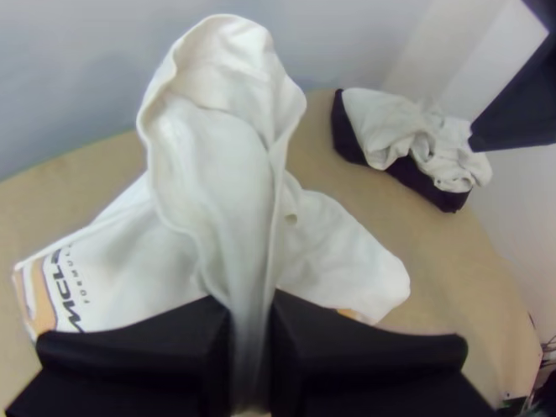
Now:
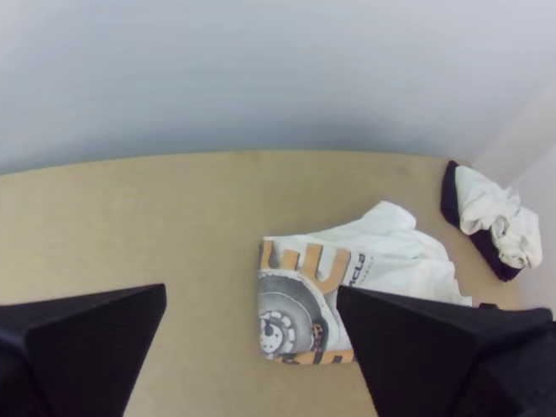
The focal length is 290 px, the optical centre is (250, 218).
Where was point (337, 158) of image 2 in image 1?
hidden
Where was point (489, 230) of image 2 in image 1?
[410, 156]
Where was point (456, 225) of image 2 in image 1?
[362, 162]
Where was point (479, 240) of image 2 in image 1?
[402, 171]
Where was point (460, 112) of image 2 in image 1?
[335, 32]
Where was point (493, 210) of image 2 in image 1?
[406, 128]
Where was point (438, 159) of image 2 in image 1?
[323, 92]
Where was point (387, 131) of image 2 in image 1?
hidden
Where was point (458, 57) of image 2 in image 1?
out of view
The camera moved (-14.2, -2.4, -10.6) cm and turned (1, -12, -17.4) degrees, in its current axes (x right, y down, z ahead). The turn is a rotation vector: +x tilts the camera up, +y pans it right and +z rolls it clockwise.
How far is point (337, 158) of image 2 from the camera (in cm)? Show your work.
Match in image 1: hidden, so can't triangulate
Depth ≈ 47.5 cm
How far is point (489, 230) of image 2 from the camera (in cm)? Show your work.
Match in image 1: (410, 156)
Lens distortion: too large to triangulate
Depth ≈ 43.4 cm
